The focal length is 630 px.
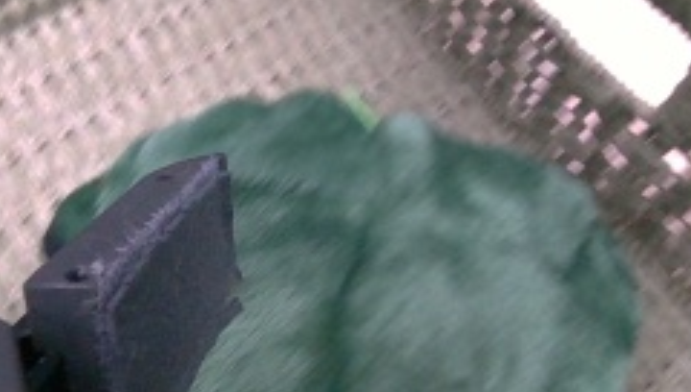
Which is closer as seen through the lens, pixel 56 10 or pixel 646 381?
pixel 646 381

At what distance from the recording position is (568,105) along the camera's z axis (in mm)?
195

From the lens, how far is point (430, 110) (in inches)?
9.48

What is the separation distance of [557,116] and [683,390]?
98 mm

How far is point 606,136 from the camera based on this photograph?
188mm

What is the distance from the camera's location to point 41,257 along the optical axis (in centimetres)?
23.2

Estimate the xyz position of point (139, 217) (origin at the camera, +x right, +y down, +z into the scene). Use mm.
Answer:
(-25, 2, 81)

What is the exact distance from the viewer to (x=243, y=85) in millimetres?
253

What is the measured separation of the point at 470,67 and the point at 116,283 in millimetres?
192

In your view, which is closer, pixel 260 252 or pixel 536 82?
pixel 260 252

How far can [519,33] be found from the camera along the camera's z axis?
0.197 meters

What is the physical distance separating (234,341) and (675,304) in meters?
0.145

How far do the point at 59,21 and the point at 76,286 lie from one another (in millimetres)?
239

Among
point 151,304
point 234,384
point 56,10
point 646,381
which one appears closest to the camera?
point 151,304

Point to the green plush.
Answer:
[418,309]

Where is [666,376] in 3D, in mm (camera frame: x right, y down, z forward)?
(105, 59, 197)

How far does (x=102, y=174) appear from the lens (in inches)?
9.44

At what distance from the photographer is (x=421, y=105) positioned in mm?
242
